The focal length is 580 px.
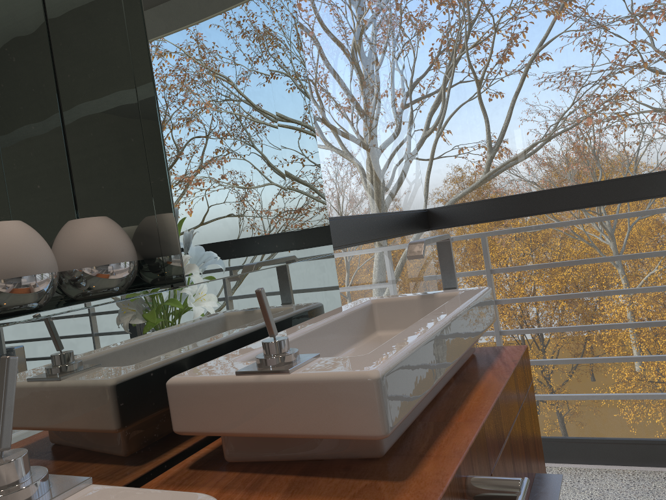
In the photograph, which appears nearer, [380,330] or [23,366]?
[23,366]

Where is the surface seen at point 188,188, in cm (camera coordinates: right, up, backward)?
(-26, 10, -103)

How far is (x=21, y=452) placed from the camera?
18.4 inches

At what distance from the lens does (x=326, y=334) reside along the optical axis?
1211mm

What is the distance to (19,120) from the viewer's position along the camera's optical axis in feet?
3.32

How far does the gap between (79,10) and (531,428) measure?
1.24 m

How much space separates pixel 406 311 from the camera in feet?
4.64

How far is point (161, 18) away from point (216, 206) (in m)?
0.35

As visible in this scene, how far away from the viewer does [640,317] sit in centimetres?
3133

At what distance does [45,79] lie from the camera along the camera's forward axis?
1.07 metres

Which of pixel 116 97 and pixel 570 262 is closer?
pixel 116 97

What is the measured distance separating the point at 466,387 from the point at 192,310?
0.53 m

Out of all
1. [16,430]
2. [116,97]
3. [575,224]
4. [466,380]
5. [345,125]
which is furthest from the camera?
[575,224]

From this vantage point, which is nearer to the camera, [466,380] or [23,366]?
[23,366]

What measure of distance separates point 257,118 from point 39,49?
17.2 inches

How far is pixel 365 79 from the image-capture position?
12507mm

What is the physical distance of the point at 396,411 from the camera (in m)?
0.75

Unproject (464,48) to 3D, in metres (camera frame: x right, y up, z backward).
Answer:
(3.63, 5.42, -15.99)

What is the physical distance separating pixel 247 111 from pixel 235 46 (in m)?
0.14

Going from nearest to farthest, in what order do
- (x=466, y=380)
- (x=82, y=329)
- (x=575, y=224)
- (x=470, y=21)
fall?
(x=82, y=329) < (x=466, y=380) < (x=575, y=224) < (x=470, y=21)

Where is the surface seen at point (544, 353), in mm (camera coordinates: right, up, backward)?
(19379, -10024, -52794)

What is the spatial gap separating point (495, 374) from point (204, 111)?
0.77m

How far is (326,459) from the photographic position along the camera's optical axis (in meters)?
0.85
